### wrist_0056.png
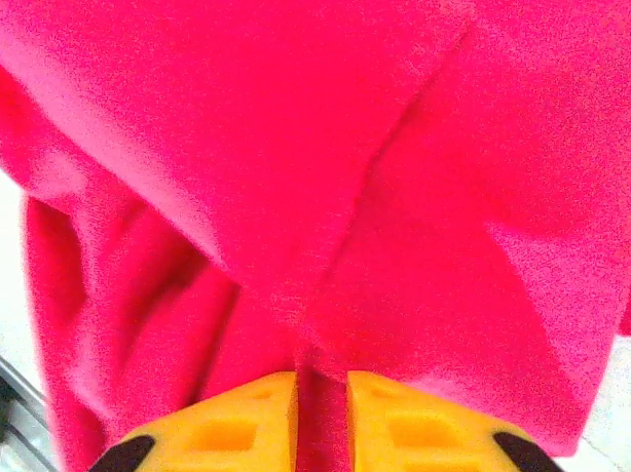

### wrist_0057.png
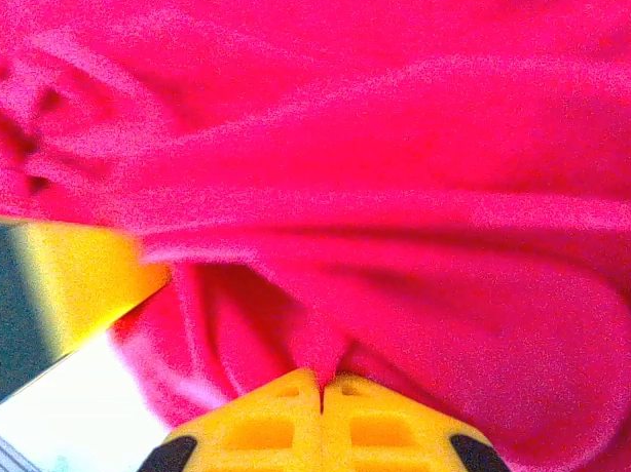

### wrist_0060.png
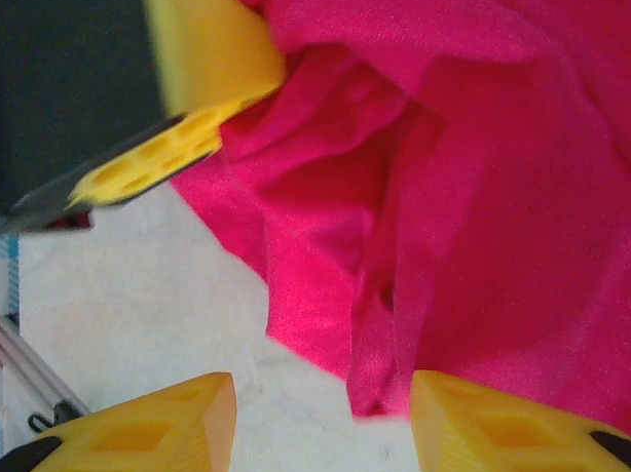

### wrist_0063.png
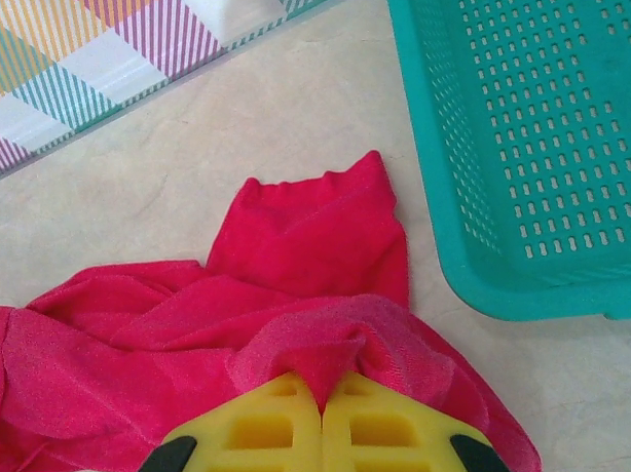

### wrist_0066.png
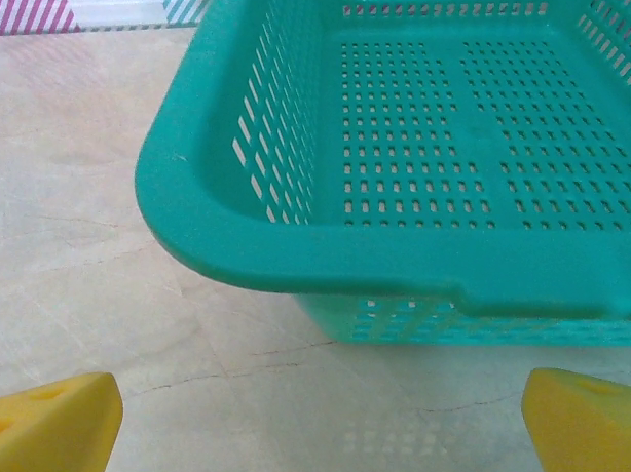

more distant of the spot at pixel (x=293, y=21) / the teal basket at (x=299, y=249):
spot at pixel (x=293, y=21)
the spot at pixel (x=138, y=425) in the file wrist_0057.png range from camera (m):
0.31
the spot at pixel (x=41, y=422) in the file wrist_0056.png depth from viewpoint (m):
0.29
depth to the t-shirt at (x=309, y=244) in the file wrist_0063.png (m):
0.33
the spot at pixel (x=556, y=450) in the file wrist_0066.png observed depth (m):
0.08
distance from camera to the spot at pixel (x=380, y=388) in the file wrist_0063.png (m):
0.08
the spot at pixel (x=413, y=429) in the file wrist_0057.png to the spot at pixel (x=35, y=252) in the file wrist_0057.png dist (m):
0.10
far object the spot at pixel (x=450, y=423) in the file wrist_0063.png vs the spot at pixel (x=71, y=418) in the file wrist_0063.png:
spot at pixel (x=71, y=418) in the file wrist_0063.png
